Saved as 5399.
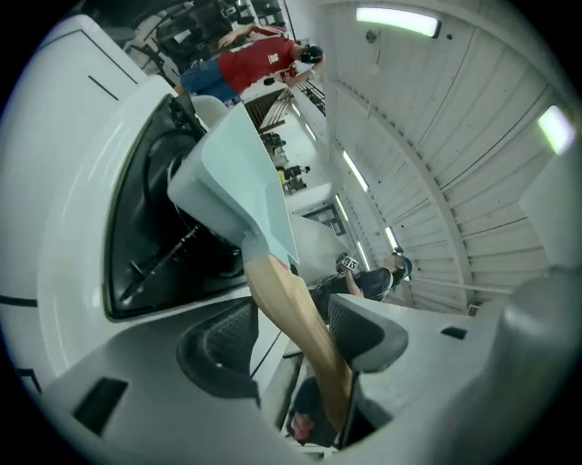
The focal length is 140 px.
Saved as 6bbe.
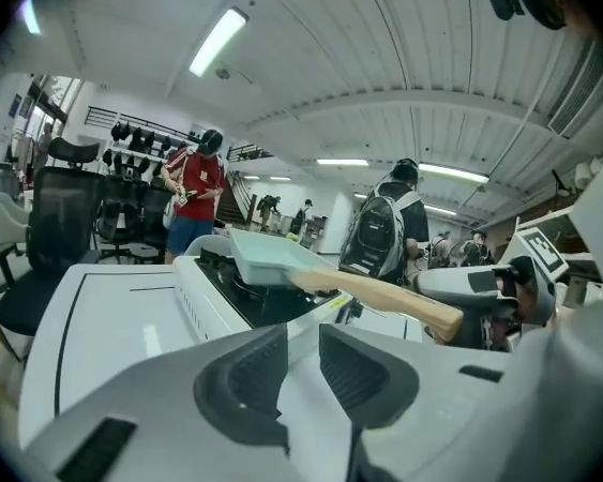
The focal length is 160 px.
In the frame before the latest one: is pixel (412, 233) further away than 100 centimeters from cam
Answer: yes
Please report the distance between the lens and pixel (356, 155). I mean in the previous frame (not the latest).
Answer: 330 centimeters
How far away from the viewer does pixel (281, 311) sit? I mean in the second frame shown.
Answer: 20 centimeters
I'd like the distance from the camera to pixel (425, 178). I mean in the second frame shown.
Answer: 309 centimeters
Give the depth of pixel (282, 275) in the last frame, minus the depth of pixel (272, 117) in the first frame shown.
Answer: -423 centimeters
